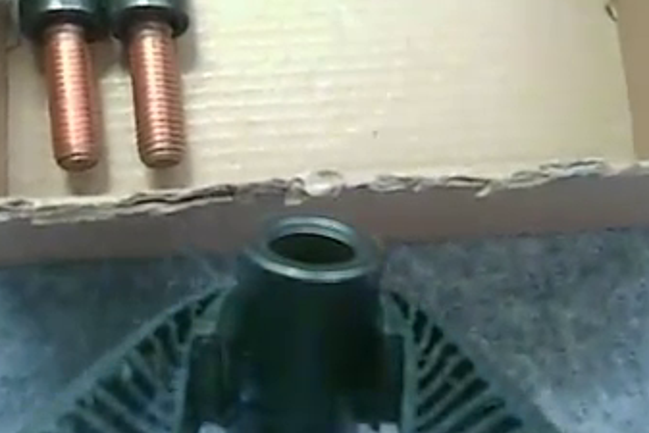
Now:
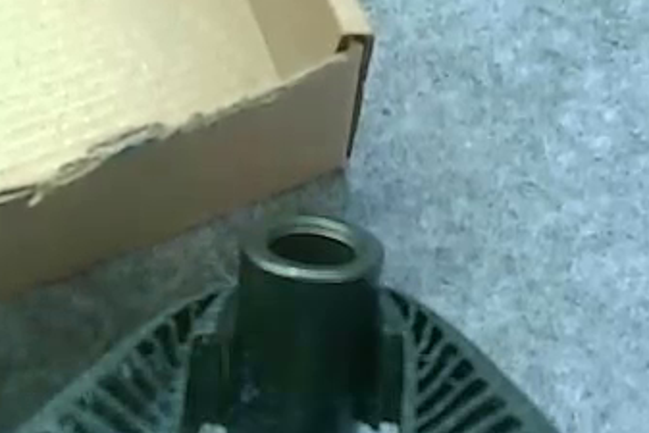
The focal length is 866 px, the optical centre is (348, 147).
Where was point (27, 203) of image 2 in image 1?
[476, 192]
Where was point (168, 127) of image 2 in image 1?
[612, 169]
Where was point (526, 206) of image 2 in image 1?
out of view
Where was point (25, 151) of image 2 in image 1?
[397, 119]
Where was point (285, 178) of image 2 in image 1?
[625, 220]
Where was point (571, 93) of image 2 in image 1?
out of view
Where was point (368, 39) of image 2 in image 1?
out of view
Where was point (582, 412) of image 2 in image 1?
out of view
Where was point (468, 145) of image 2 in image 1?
out of view
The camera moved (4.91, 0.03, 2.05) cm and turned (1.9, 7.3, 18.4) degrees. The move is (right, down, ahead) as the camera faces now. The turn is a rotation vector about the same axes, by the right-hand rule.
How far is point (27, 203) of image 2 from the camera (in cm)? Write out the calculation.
Same point in image 1: (476, 192)
Lens distortion: small
Without the rotation = (476, 192) rotated by (-1.9, -7.3, -18.4) degrees = (379, 195)
Shift in x = 379 - 27 = 352 px
Pixels from centre = 379 - 348 = 31 px
Depth = (focal length * move right - pixels from centre * move ahead) / shift = (866 * 4.91 - 31 * 2.05) / 352 = (4252.06 - 63.55) / 352 = 4188.51 / 352 = 11.9 cm
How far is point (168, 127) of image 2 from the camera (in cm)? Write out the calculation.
Same point in image 1: (612, 169)
Lens distortion: small
Without the rotation = (612, 169) rotated by (-1.9, -7.3, -18.4) degrees = (495, 131)
Shift in x = 495 - 168 = 327 px
Pixels from centre = 495 - 348 = 147 px
Depth = (focal length * move right - pixels from centre * move ahead) / shift = (866 * 4.91 - 147 * 2.05) / 327 = (4252.06 - 301.35) / 327 = 3950.71 / 327 = 12.1 cm
